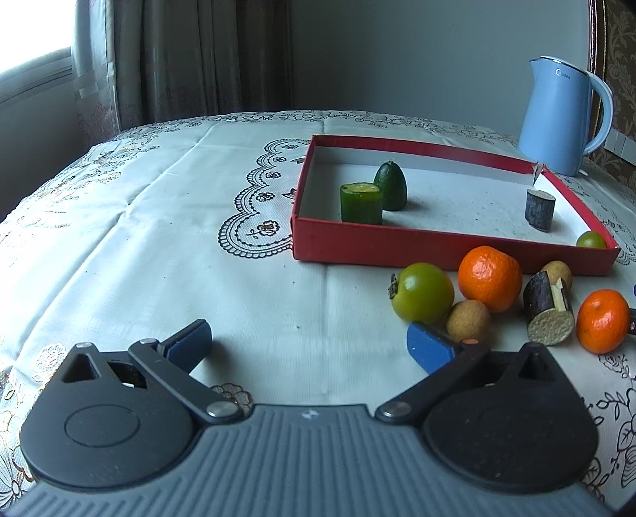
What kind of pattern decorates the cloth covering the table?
It has floral and scalloped, lace-like designs.

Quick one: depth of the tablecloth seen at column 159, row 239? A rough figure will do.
22 cm

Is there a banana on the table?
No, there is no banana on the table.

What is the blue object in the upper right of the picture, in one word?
Pitcher

